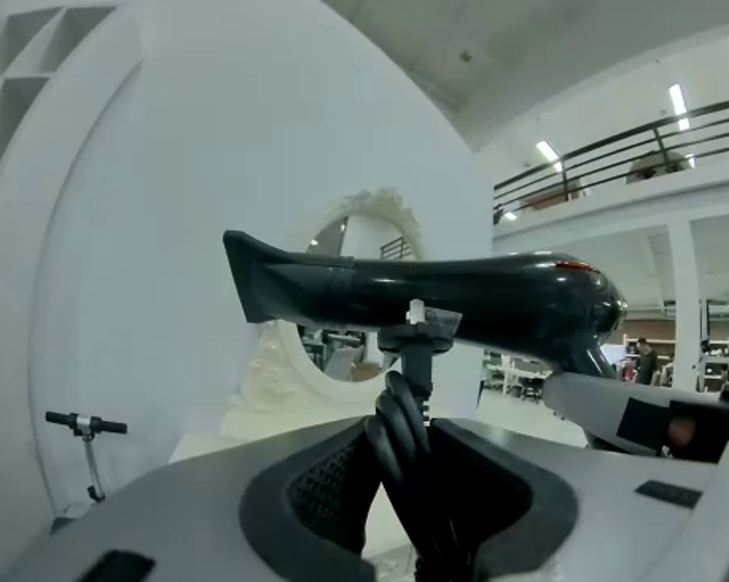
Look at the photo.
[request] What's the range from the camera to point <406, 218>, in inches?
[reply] 32 inches or so.
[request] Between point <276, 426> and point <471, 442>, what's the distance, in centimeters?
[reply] The distance is about 69 centimeters.
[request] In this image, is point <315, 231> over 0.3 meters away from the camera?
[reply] Yes
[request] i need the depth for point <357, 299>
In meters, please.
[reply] 0.15 meters.
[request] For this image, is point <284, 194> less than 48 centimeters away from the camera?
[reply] No
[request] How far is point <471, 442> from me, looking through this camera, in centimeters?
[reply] I'd say 7 centimeters.
